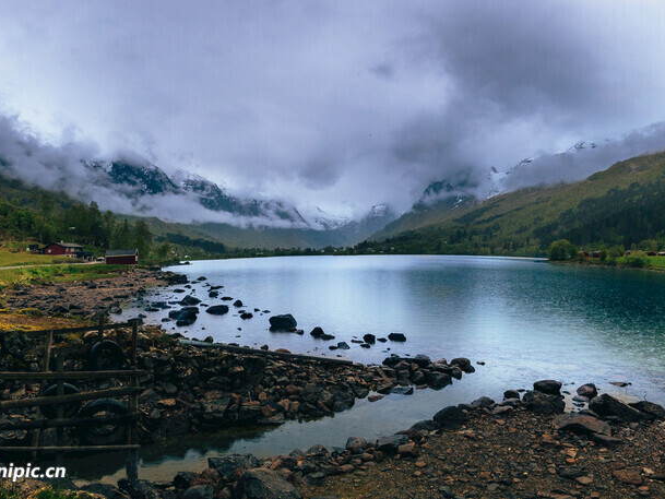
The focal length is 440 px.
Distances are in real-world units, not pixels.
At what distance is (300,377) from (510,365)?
17.3m

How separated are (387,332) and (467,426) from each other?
2836 cm

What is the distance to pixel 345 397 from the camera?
2535 centimetres

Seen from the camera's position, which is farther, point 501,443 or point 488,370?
point 488,370

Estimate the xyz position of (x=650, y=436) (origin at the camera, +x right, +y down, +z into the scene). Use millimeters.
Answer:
(14111, 8302, 17415)

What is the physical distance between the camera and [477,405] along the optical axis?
22.7 metres

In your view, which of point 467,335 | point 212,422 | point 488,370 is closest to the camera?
point 212,422

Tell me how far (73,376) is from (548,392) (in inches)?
950

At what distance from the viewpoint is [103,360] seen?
2314 cm

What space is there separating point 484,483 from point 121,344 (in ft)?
63.3

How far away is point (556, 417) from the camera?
1964 centimetres

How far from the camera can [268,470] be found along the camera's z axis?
49.9ft

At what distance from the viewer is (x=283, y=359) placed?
103ft

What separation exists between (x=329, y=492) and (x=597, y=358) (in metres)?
30.2

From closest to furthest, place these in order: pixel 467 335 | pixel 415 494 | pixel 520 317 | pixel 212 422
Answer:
pixel 415 494
pixel 212 422
pixel 467 335
pixel 520 317

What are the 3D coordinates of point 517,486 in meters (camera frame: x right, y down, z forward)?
(6.30, 8.02, 13.94)

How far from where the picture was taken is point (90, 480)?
1765cm

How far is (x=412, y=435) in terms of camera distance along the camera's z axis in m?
19.0

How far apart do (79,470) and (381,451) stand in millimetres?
11661

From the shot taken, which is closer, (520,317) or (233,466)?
(233,466)

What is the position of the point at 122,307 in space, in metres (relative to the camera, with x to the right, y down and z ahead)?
(-27.97, 8.01, 64.72)

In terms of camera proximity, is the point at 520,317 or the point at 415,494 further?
the point at 520,317

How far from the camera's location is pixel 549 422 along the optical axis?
19789 mm
